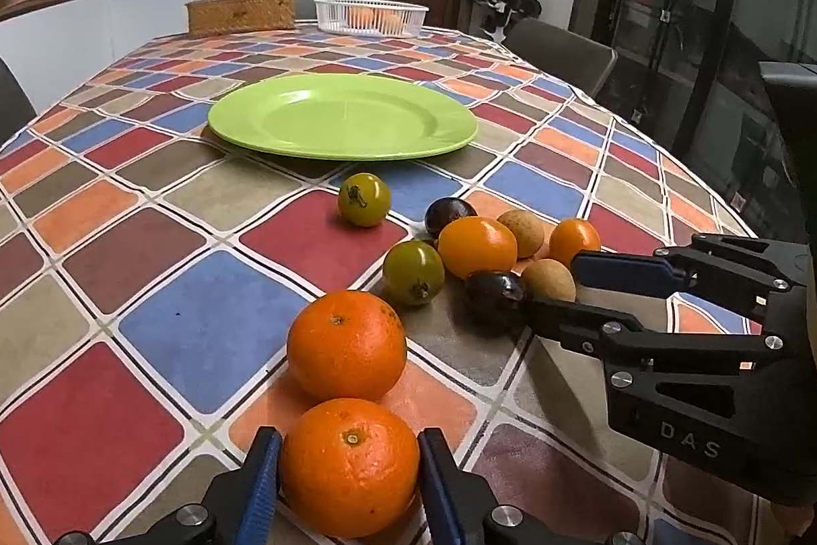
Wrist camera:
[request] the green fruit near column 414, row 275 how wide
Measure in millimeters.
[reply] Probably around 26 millimeters.
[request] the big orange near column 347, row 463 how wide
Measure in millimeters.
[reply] Probably around 36 millimeters.
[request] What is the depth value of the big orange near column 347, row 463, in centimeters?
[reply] About 9.6 centimeters from the camera.
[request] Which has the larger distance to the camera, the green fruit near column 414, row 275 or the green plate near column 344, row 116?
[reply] The green plate, by depth.
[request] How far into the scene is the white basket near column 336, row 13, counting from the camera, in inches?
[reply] 27.2 inches or so.
